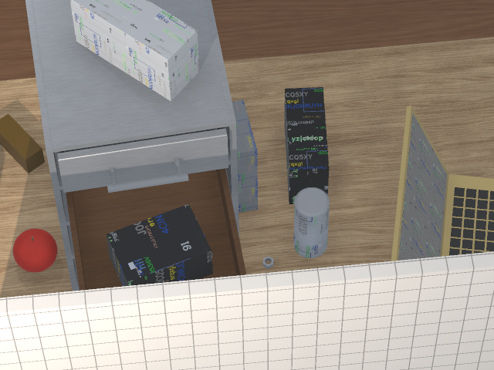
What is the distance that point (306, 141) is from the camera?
2850 millimetres

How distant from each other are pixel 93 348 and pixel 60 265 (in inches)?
24.55

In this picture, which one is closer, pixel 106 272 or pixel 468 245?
pixel 106 272

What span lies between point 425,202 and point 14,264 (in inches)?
25.61

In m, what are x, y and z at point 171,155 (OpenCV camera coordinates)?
(-0.101, -0.040, 2.438)

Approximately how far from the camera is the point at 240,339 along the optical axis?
2.263 m

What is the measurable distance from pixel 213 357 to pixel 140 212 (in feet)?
1.105

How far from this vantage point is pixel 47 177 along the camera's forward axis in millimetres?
2943

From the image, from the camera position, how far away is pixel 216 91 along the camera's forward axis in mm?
2445

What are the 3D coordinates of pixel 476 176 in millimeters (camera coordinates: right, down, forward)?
(369, -13, 2921)

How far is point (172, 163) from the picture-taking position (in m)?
2.455

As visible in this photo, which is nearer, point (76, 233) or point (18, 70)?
point (76, 233)

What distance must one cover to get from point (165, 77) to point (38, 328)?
0.404 m

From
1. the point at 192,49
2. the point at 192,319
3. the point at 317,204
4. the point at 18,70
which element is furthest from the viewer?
the point at 18,70

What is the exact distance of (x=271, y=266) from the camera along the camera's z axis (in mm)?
2846

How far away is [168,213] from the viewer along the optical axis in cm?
248.3

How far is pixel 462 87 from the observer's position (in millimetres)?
3029
